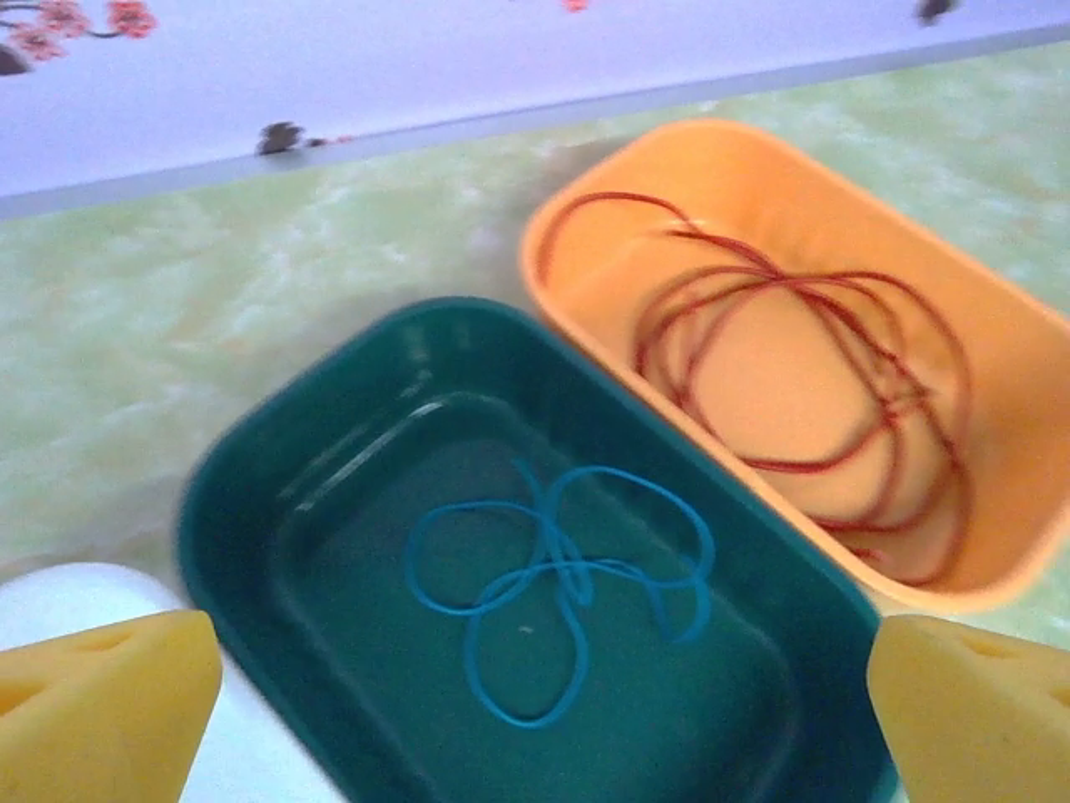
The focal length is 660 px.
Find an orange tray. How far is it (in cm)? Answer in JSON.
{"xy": [1005, 410], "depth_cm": 31.0}
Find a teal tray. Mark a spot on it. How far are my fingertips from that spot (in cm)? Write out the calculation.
Where the fingertips would meet: pixel (542, 606), depth ≈ 9.5 cm
Teal tray: pixel (224, 509), depth ≈ 24.8 cm
Ahead = object depth - fingertip depth = 24.8 - 9.5 = 15.3 cm
Right of the fingertips ≈ -11.9 cm
Down from the fingertips ≈ 1.1 cm
Straight-line distance = √(ahead² + right² + down²) = √(15.3² + (-11.9)² + 1.1²) = 19.4 cm
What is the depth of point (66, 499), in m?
0.300
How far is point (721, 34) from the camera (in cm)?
45.5
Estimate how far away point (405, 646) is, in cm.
26.9
